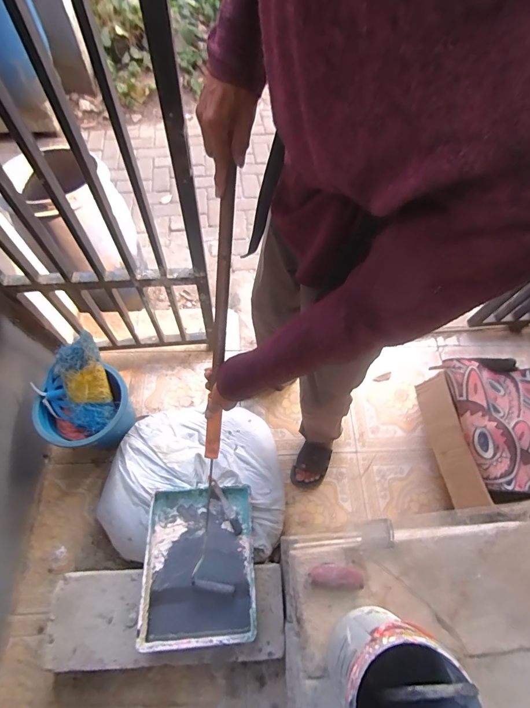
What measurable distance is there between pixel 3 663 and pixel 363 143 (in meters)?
1.375

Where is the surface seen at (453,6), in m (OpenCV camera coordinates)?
(0.077, -0.142, 0.141)

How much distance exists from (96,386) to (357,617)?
33.90 inches

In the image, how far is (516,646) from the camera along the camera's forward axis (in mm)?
669

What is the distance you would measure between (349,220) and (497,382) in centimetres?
102.4

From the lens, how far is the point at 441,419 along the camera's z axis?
3.607ft

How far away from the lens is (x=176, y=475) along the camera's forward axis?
40.15 inches

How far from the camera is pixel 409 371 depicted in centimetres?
135.4

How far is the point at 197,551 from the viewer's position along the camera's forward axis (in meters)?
0.966

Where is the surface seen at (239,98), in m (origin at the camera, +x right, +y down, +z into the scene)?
(-0.029, -0.297, 0.398)

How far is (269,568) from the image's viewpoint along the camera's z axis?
38.05 inches

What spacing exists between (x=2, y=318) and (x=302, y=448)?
970 mm

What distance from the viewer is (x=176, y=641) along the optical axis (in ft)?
2.717

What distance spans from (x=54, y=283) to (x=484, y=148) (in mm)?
1000

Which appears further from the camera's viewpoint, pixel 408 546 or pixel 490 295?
pixel 408 546

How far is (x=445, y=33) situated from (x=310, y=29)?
0.090 m

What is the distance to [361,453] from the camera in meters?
1.210

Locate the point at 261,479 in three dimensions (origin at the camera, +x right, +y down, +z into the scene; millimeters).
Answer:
(-12, 390, 1067)

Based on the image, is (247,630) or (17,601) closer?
(247,630)

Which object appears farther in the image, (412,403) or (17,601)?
(412,403)

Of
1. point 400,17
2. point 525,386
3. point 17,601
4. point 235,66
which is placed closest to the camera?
point 400,17

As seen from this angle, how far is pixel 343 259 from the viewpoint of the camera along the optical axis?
448 mm

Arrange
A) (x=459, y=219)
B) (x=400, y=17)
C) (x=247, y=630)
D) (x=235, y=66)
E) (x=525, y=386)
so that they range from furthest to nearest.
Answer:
(x=525, y=386), (x=247, y=630), (x=235, y=66), (x=459, y=219), (x=400, y=17)
